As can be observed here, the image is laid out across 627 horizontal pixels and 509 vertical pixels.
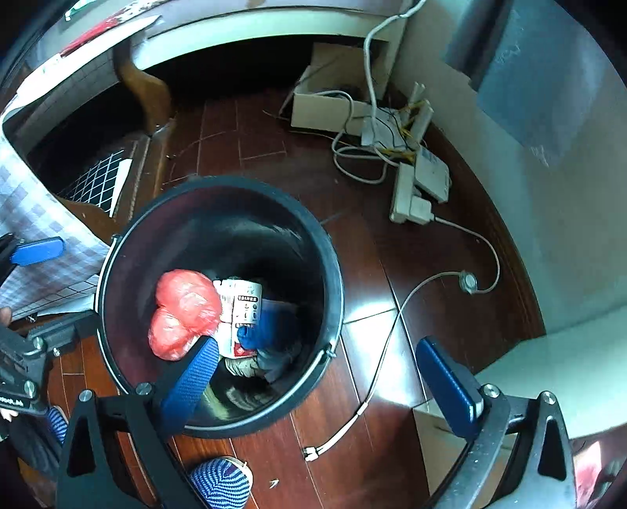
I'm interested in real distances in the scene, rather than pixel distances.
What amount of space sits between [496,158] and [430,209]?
235 millimetres

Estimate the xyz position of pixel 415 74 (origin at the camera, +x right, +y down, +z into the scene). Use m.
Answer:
(0.318, -0.625, 0.530)

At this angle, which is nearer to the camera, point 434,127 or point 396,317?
point 396,317

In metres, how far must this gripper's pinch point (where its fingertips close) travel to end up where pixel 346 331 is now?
0.296

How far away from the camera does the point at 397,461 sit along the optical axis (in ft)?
1.048

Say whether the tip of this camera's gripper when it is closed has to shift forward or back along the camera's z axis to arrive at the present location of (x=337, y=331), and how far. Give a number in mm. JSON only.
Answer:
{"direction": "forward", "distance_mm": 44}

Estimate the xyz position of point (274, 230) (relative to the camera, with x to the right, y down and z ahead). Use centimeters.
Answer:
(-4.5, -4.3, 25.8)

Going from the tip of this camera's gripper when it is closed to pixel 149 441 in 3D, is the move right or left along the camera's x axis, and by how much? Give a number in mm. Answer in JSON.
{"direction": "left", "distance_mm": 46}

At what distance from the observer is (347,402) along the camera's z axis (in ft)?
1.198

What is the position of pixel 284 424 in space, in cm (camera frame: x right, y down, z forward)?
(-5.3, 26.2, 34.4)

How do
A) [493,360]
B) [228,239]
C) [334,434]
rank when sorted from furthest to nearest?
1. [493,360]
2. [334,434]
3. [228,239]

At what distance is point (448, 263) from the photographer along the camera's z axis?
1.548 feet

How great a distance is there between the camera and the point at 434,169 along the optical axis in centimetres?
53.2

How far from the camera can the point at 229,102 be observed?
661 mm

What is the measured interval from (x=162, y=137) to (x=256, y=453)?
0.748 m

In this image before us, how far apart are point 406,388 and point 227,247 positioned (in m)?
0.379

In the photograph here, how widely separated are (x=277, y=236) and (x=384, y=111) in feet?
1.697

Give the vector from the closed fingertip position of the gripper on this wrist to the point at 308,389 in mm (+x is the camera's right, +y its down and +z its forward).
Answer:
(-6, 48, 25)

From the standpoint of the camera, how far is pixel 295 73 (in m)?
0.684

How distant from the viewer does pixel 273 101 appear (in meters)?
0.665

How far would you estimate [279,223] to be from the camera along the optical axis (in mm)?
240

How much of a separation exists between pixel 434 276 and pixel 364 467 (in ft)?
1.316

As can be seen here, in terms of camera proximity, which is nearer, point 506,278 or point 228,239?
point 228,239

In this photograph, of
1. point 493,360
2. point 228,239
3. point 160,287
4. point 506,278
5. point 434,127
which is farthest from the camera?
point 434,127

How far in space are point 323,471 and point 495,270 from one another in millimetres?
575

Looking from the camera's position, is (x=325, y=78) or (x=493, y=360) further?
(x=325, y=78)

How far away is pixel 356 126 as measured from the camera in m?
0.558
